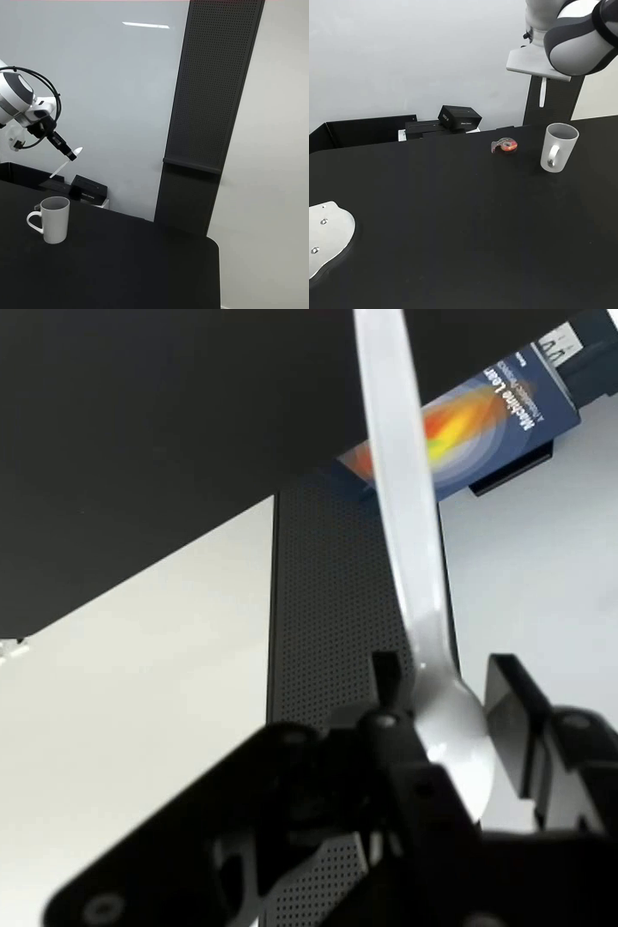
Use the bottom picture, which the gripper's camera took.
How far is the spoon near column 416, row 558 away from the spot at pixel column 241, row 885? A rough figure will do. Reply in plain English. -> They're about 3 inches apart.
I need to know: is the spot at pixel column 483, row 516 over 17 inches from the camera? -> Yes.
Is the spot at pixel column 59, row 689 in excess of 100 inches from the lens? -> No.
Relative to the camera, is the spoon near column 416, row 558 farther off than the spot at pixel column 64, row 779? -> No.
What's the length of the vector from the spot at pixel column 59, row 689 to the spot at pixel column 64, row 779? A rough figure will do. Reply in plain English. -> Close to 9 inches.
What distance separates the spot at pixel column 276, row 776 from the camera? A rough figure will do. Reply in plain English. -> 4 inches.
